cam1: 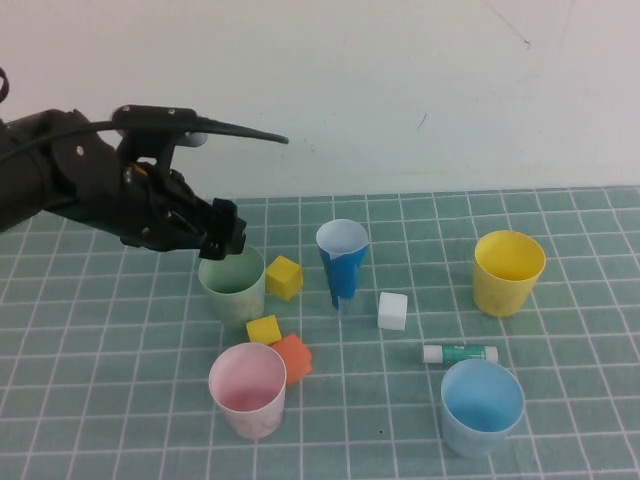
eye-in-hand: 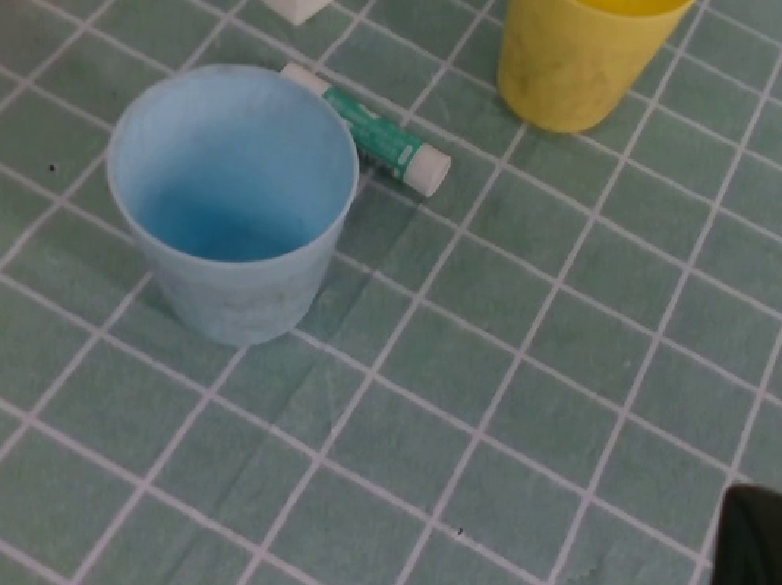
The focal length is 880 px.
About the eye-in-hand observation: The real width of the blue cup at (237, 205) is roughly 78 millimeters.
